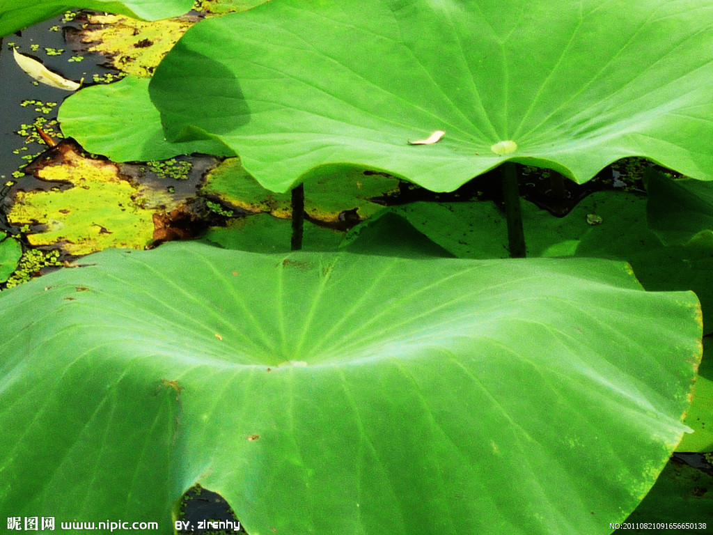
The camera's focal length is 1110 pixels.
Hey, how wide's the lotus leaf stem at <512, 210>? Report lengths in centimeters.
1.2 cm or so.
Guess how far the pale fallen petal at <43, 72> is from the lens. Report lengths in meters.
Its depth is about 1.109 m.
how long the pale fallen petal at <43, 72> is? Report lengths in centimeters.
Roughly 7.4 cm at its longest.
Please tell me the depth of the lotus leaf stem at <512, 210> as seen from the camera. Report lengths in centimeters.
Its depth is about 87.2 cm.
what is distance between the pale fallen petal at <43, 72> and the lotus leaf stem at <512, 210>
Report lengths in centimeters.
Around 51.6 cm, point to point.
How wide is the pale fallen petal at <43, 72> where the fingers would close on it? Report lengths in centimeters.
Around 1.5 cm, I'd say.
